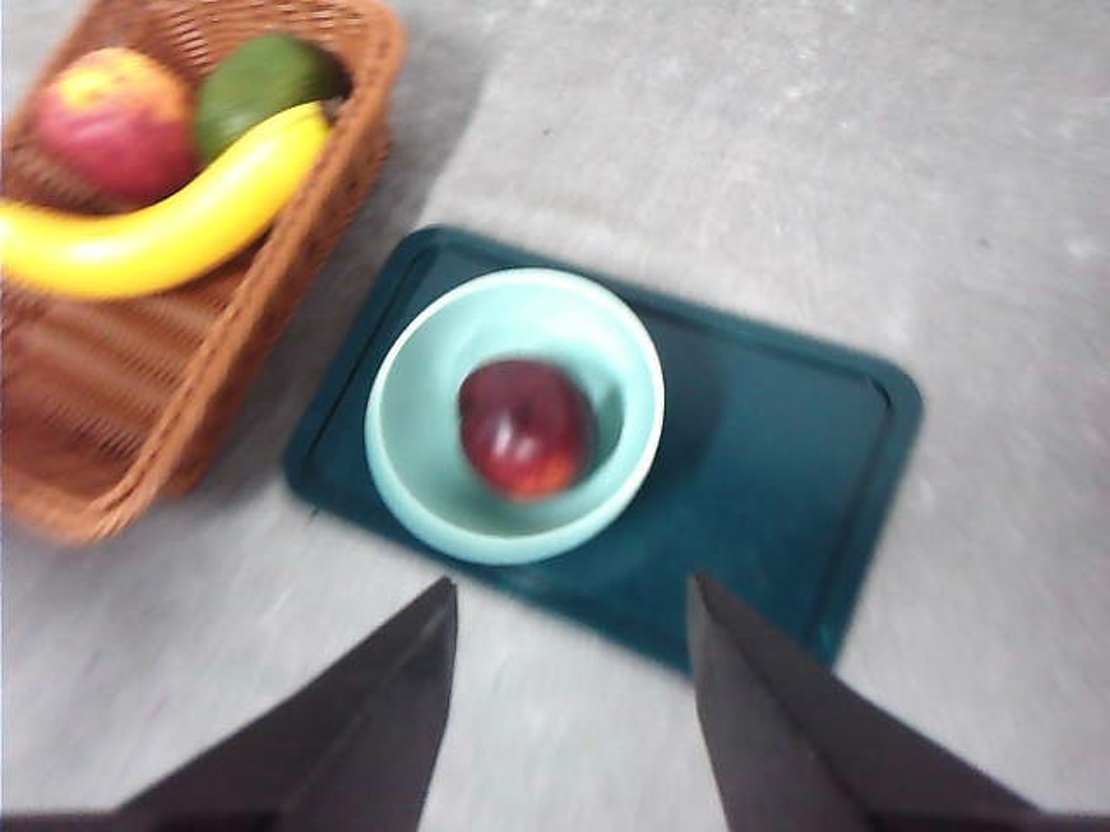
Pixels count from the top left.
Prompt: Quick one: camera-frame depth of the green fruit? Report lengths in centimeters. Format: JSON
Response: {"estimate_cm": 37.7}

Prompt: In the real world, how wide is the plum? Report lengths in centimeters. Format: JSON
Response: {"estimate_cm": 5.5}

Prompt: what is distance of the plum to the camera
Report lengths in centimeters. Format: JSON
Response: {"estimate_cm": 30.8}

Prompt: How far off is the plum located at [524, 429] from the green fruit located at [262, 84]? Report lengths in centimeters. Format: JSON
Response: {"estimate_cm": 22.1}

